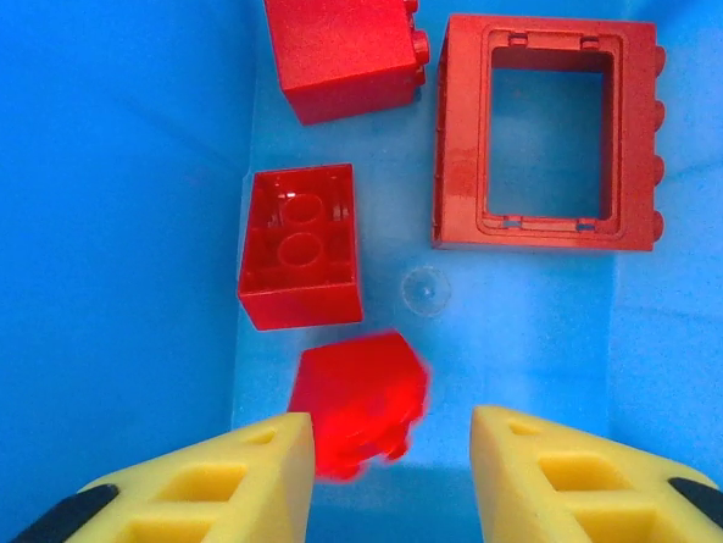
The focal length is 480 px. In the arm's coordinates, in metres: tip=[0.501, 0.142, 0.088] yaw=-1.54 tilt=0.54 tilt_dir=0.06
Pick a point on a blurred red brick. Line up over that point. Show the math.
Blurred red brick: at (360, 403)
Where the gripper would land: (392, 398)
Gap right in the picture ~ -0.008 m
Gap up in the picture ~ -0.002 m
Picture right, in the arm's axes = (cos(yaw), sin(yaw)) = (cos(-1.54), sin(-1.54)) = (0.031, -1.000)
Picture up, in the arm's axes = (-sin(yaw), cos(yaw)) = (1.000, 0.031)
Move = gap right * picture right + gap up * picture up = -0.008 * (0.031, -1.000) + (-0.002) * (1.000, 0.031) = (-0.002, 0.008) m
Goal = tip + move = (0.501, 0.142) + (-0.002, 0.008) = (0.499, 0.150) m
Distance to move = sqrt((-0.002)**2 + 0.008**2) = 0.008 m
Lined up already (within 0.02 m)? 0.008 < 0.02, so yes
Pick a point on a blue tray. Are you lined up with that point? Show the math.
Blue tray: at (104, 200)
Where the gripper would land: (392, 398)
Gap right in the picture ~ -0.050 m
Gap up in the picture ~ 0.045 m
Picture right, in the arm's axes = (cos(yaw), sin(yaw)) = (cos(-1.54), sin(-1.54)) = (0.031, -1.000)
Picture up, in the arm's axes = (-sin(yaw), cos(yaw)) = (1.000, 0.031)
Move = gap right * picture right + gap up * picture up = -0.050 * (0.031, -1.000) + 0.045 * (1.000, 0.031) = (0.043, 0.051) m
Goal = tip + move = (0.501, 0.142) + (0.043, 0.051) = (0.544, 0.193) m
Distance to move = sqrt(0.043**2 + 0.051**2) = 0.067 m
Lined up (within 0.02 m)? 0.067 >= 0.02, so no
